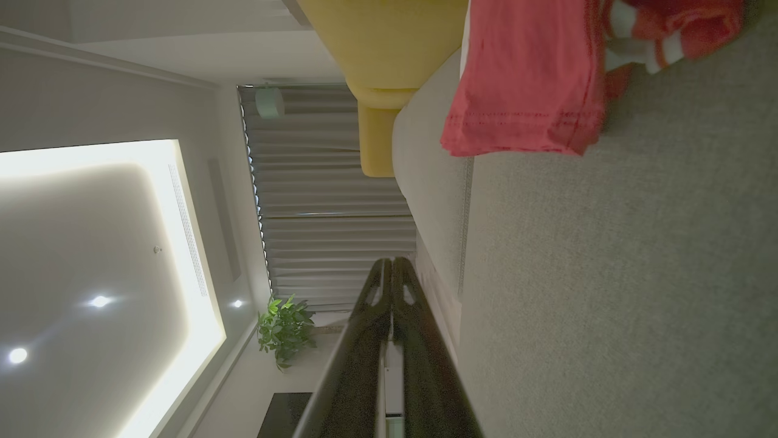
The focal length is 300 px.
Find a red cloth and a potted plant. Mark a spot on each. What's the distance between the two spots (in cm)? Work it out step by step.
Red cloth: at (536, 90), depth: about 14.5 cm
Potted plant: at (284, 327), depth: about 344.6 cm
Offset in the image plane: about 165.2 cm
Depth offset = 344.6 - 14.5 = 330.1 cm
Distance = sqrt(offset in the image plane^2 + depth offset^2) = sqrt(165.2^2 + 330.1^2) = 369.1 cm
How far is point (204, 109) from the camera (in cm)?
317.7
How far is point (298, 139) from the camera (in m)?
3.551
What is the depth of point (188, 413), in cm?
272.5
